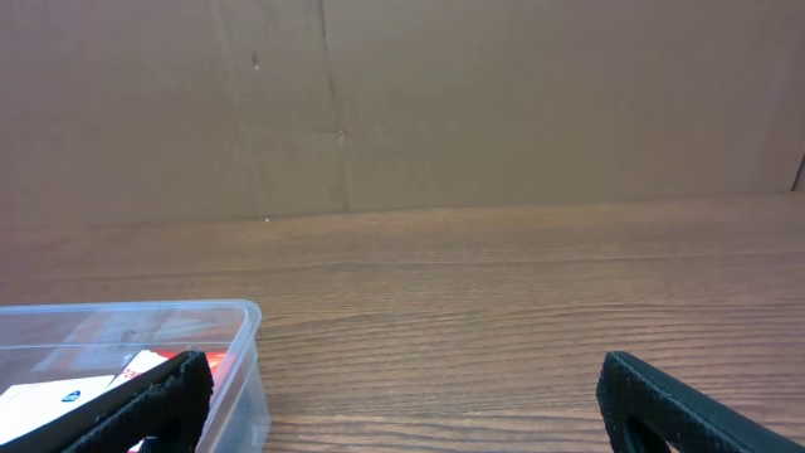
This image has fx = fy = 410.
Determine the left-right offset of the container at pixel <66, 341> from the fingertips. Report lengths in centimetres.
Left 24.6 centimetres
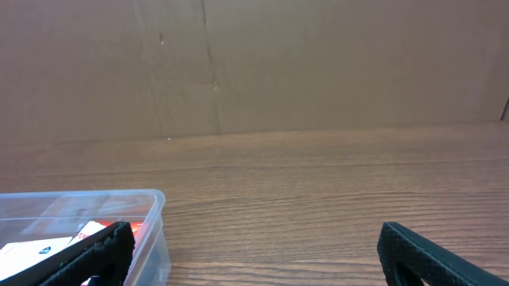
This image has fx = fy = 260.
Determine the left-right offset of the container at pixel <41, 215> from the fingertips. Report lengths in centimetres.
Left 24.6 centimetres
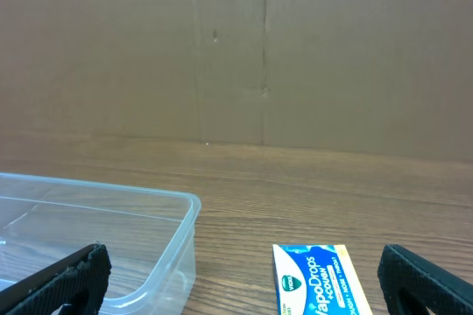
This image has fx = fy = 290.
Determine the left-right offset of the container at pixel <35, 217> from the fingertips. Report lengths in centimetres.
Left 26.2 centimetres
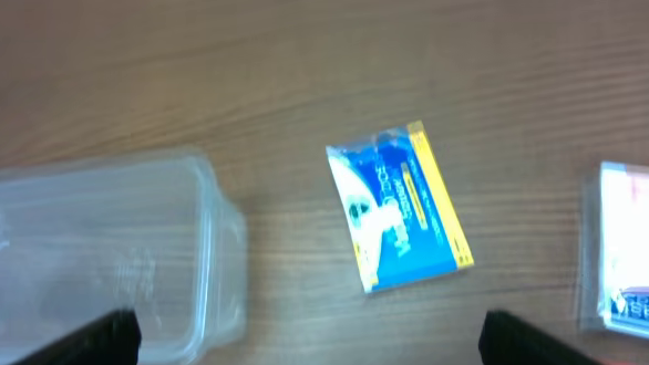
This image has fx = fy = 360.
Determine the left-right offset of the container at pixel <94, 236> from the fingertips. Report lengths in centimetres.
Left 21.2 centimetres
